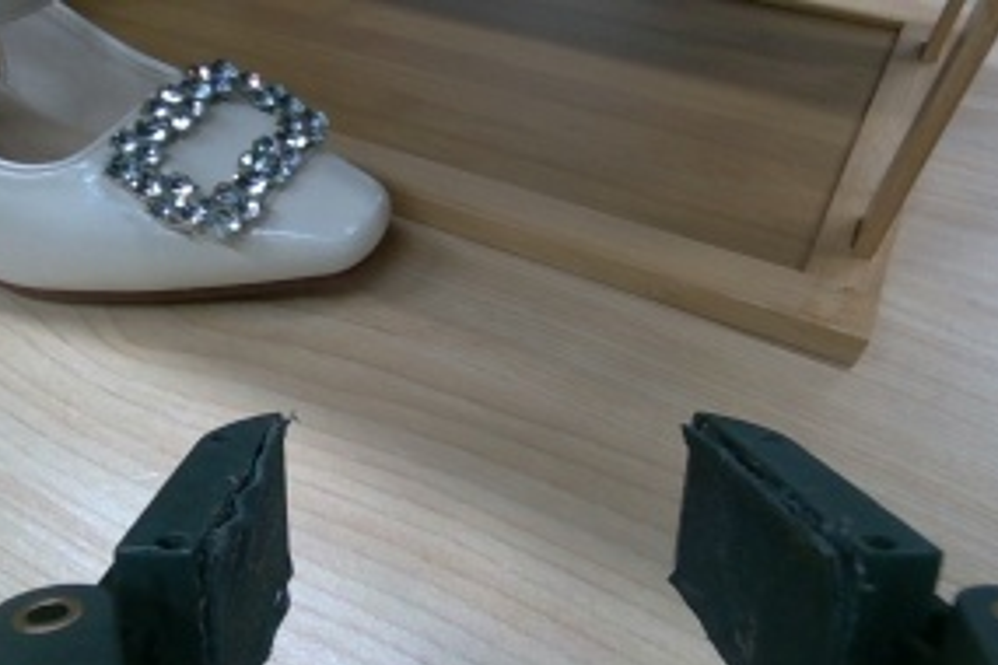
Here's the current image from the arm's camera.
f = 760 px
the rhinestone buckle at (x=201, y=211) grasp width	0.04 m
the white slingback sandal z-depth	0.18 m
